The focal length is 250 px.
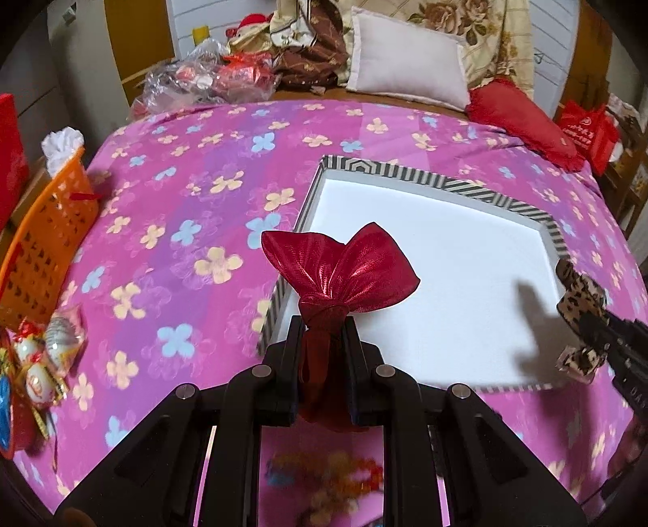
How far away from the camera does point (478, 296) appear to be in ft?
0.686

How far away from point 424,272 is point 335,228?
99mm

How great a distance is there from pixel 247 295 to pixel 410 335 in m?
0.145

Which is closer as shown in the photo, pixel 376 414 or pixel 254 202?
pixel 376 414

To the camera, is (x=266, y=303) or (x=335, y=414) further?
(x=266, y=303)

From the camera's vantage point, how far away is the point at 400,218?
26.0cm

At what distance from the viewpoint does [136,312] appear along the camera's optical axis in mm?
199

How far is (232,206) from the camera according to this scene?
0.913 feet

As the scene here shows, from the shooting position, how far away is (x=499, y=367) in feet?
0.557

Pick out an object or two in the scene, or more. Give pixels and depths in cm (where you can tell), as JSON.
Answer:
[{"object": "orange basket", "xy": [45, 239]}, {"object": "pink flowered bedspread", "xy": [182, 251], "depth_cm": 24.0}, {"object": "shiny red fabric bow", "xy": [344, 272], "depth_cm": 11.9}, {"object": "striped box", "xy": [446, 185], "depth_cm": 25.7}]

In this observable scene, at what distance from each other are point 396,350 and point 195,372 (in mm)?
166

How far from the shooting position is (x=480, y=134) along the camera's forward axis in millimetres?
378

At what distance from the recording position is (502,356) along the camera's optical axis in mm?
174

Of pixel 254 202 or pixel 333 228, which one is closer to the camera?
pixel 333 228

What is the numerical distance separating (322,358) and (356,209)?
0.647ft

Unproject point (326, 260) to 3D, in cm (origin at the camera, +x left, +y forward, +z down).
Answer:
(-0.3, 12.2, -0.3)

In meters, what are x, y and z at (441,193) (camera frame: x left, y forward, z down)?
(-0.145, 0.266, -0.086)

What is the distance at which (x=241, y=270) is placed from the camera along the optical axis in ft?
0.749
